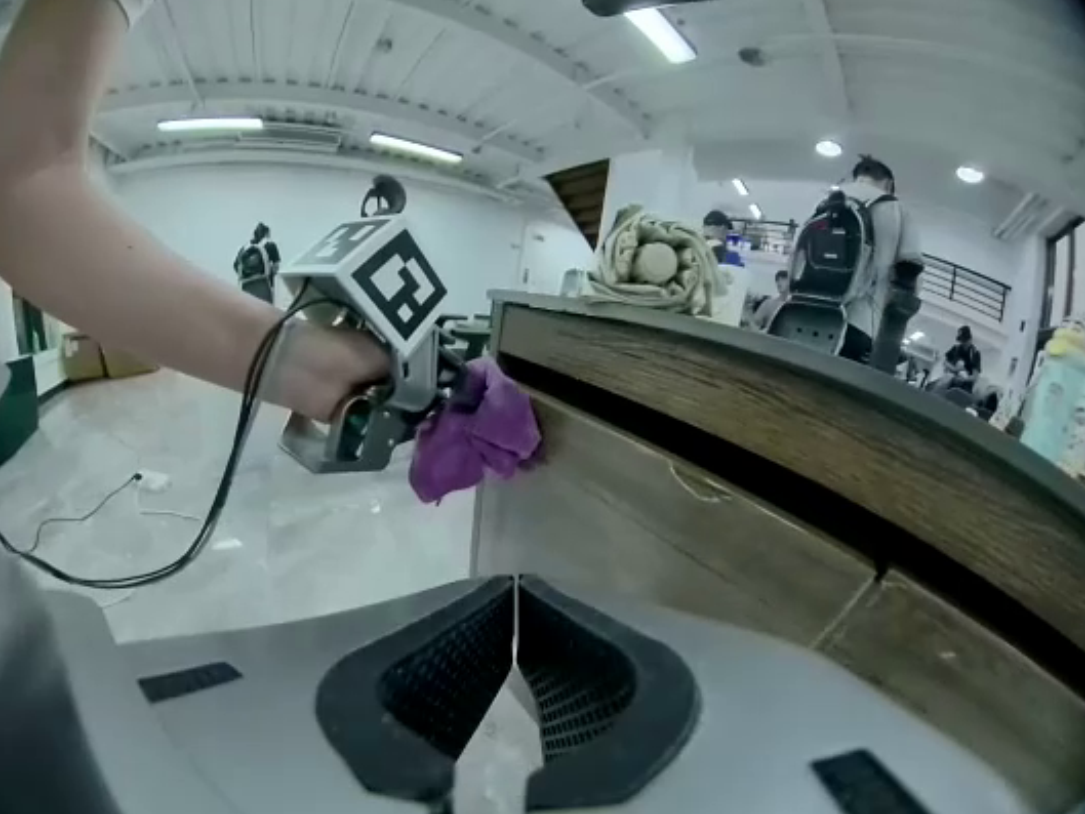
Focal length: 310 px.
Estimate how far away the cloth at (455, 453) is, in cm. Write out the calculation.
Actual size ≈ 13.8 cm
Edges: (415, 492), (521, 392)
Apparent size = √((521 - 415)² + (492 - 392)²) = 146 px
Distance from the camera = focal length · actual size / apparent size = 310 · 13.8 / 146 = 29.3 cm
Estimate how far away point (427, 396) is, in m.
0.204
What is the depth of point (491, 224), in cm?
464.2
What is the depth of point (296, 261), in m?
0.158
